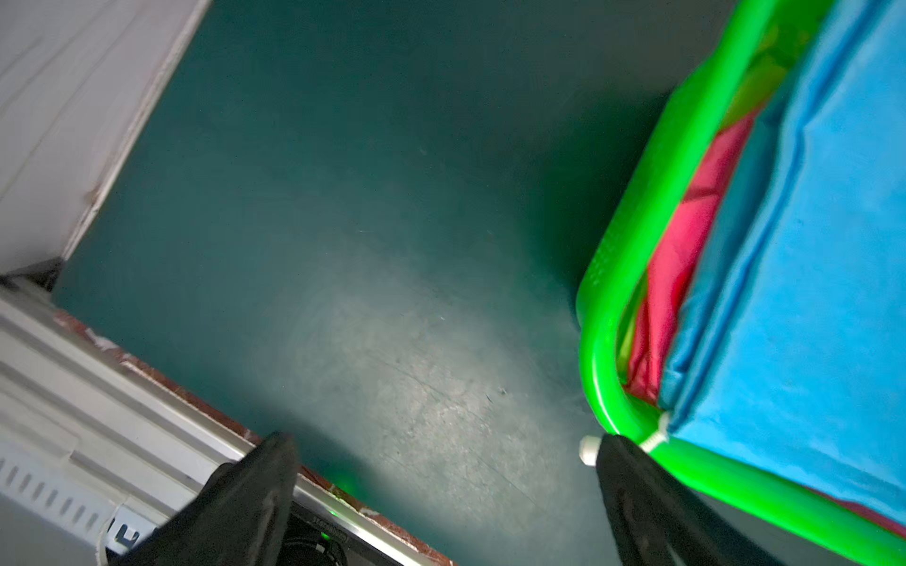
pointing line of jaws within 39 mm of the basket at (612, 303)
no
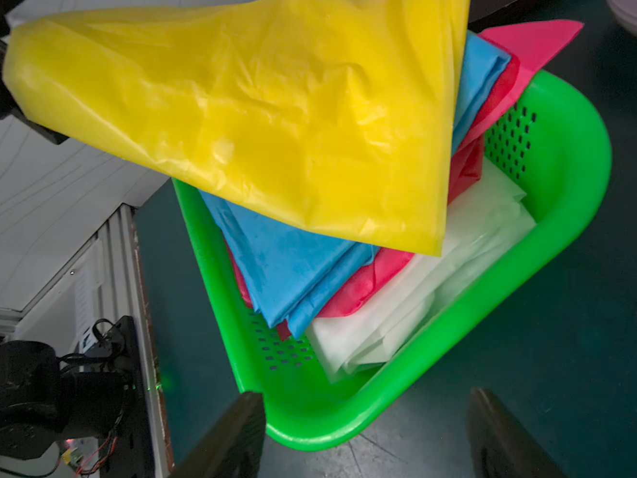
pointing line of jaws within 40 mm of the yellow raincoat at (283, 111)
no
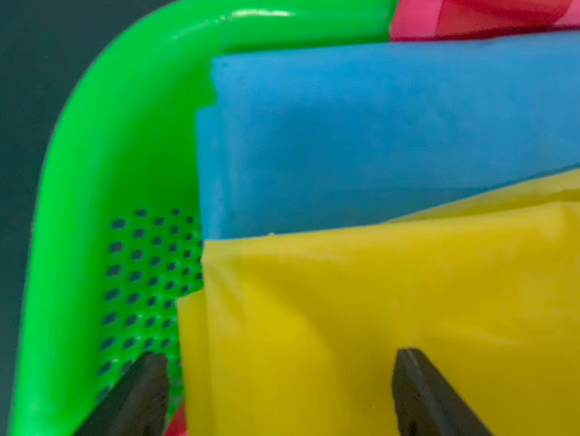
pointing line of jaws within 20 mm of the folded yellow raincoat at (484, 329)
no
